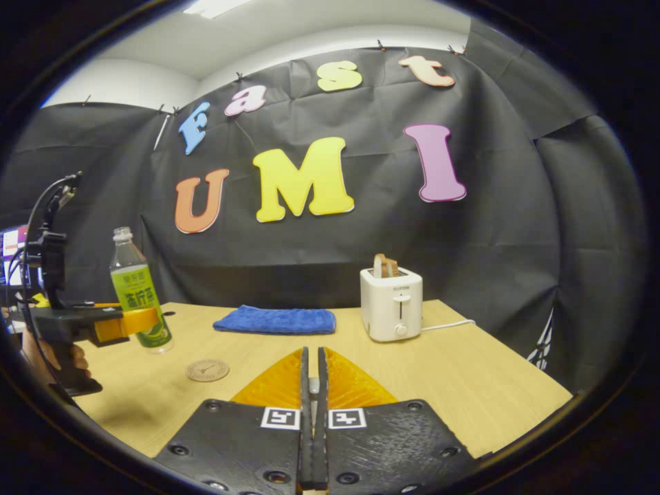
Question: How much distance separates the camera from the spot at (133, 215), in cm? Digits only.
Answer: 81.6

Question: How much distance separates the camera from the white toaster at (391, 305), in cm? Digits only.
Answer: 43.8

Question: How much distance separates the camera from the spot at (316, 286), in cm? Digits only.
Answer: 71.2

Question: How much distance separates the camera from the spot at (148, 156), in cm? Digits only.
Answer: 89.1

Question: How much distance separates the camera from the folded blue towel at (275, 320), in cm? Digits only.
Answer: 57.6

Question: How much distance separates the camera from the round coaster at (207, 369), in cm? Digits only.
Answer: 31.8

